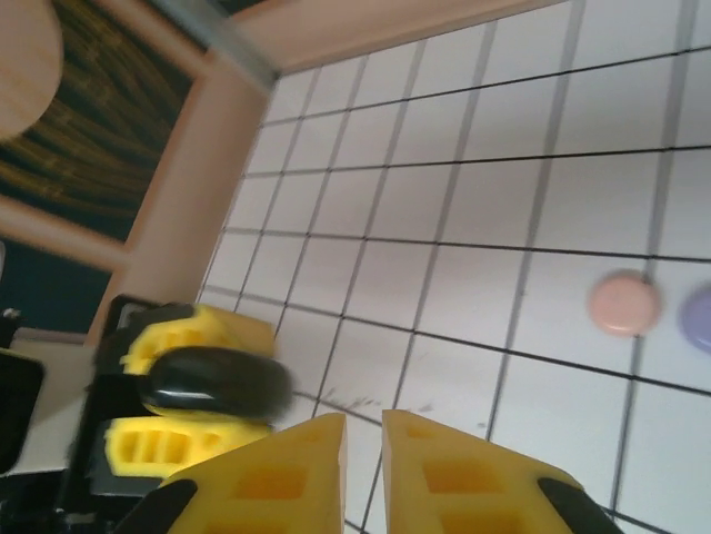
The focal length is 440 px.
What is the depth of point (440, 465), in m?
0.07
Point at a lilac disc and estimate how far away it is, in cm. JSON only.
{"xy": [694, 317], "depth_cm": 31.4}
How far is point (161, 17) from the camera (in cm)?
69.0
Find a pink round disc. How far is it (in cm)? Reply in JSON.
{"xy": [623, 305], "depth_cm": 34.2}
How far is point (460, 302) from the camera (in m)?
0.44
